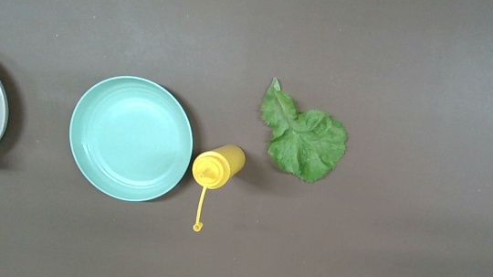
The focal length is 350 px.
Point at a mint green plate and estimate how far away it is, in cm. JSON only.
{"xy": [131, 136], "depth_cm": 57.6}
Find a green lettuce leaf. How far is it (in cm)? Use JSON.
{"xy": [307, 147], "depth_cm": 56.3}
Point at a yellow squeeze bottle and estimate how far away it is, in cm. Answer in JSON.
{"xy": [217, 165], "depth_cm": 43.1}
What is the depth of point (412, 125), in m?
0.562
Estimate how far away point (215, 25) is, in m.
0.547
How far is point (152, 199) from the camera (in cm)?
60.1
